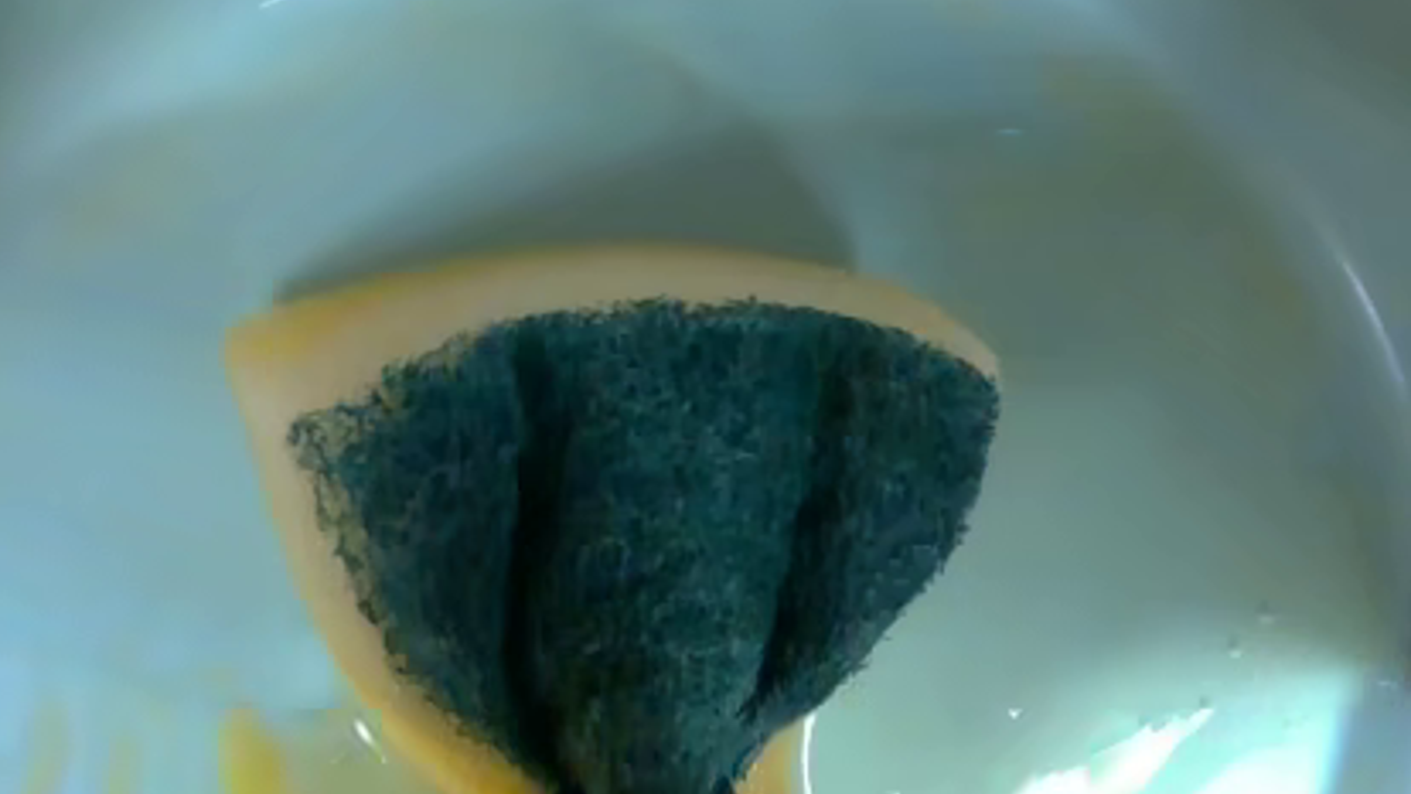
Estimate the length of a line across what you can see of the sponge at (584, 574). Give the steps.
True span ≈ 6.0 cm
Edges: (237, 377), (815, 705)
Span in pixels = √((815 - 237)² + (705 - 377)²) = 665 px
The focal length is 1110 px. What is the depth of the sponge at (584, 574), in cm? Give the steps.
Depth = focal length · true span / span in pixels = 1110 · 6.0 / 665 = 10.0 cm
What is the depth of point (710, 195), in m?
0.104
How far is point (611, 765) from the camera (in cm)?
8.7
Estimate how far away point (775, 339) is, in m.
0.105
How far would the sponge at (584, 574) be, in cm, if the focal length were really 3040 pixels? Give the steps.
Depth = focal length · true span / span in pixels = 3040 · 6.0 / 665 = 27.4 cm
